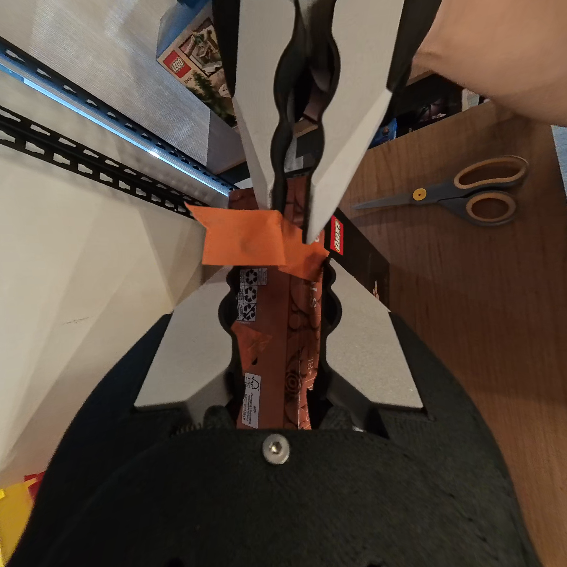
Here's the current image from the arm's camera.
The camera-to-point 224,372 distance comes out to 7.0 cm.
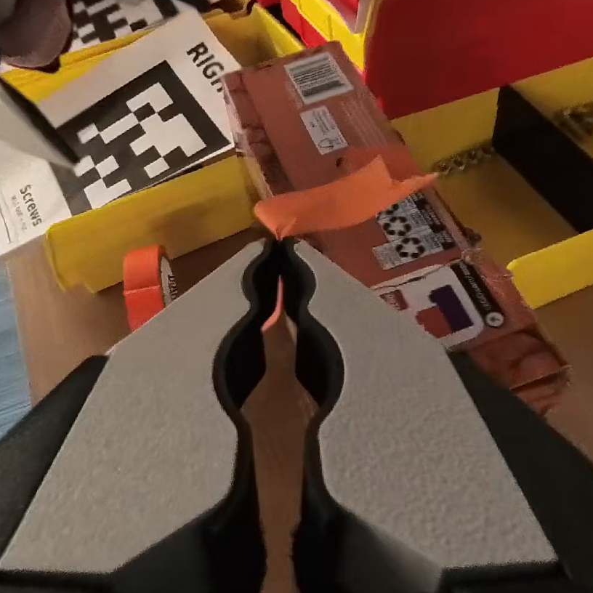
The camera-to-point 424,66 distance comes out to 45.1 cm.
